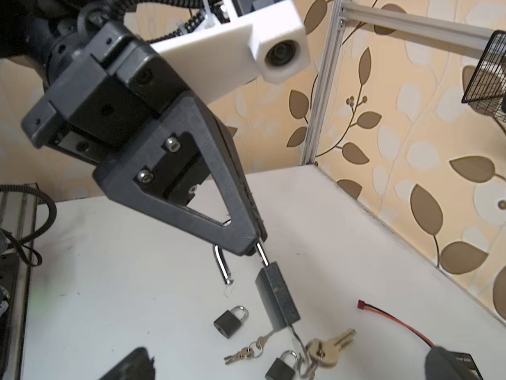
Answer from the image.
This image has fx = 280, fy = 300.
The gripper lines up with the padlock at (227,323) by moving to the left.
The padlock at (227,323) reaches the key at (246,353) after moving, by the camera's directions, 3.3 cm to the right, 2.8 cm down and 2.6 cm back.
